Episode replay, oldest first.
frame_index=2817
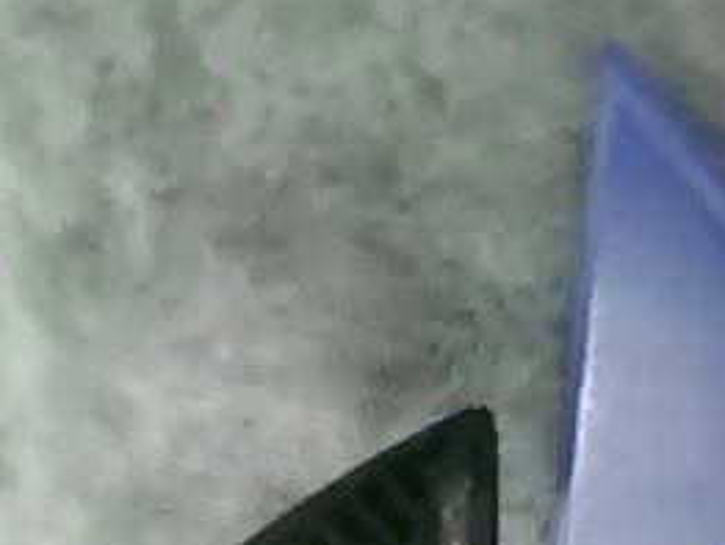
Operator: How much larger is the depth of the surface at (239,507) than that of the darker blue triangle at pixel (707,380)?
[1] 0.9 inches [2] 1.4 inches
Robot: 1
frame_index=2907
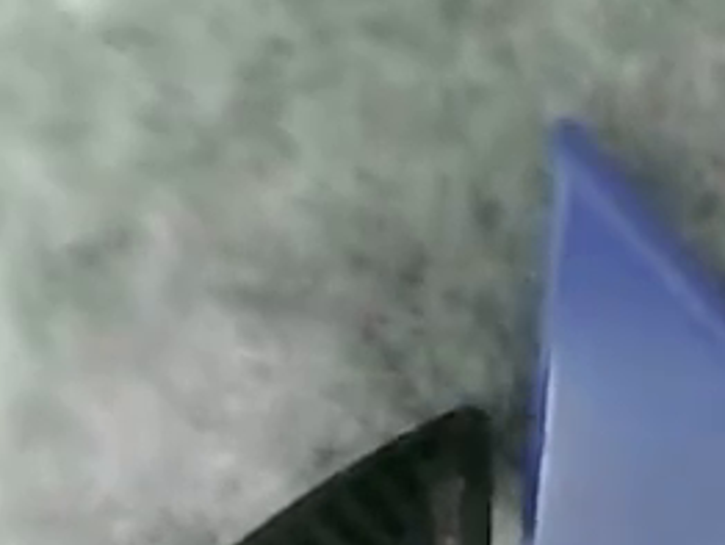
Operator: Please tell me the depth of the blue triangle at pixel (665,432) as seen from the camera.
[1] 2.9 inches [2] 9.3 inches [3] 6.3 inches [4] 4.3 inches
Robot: 4
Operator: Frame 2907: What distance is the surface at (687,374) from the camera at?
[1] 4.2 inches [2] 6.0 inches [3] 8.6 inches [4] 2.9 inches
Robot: 1
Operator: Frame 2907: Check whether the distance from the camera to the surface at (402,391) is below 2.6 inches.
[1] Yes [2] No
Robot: 2
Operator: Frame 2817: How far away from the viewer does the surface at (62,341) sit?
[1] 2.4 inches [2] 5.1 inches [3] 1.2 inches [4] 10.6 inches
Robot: 2
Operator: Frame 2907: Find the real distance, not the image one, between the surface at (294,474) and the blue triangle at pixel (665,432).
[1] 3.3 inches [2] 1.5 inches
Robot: 2
